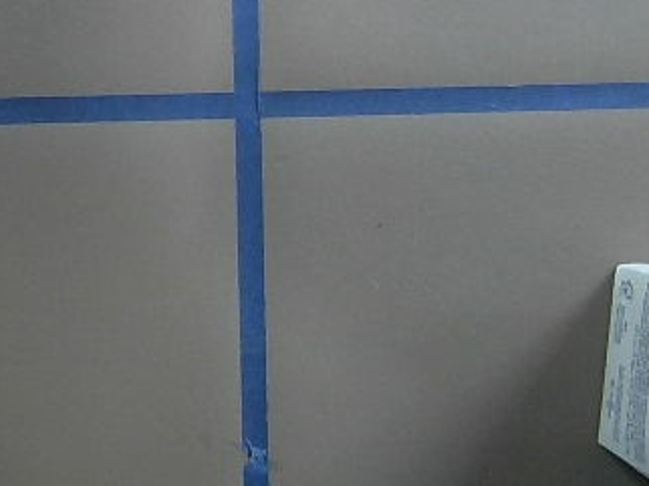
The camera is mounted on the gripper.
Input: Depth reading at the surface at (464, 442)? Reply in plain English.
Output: The depth is 37.2 cm.
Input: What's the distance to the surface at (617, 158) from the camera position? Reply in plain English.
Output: Estimated at 36.9 cm.
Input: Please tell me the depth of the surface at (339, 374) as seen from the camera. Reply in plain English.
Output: The surface at (339, 374) sits about 36.3 cm away.
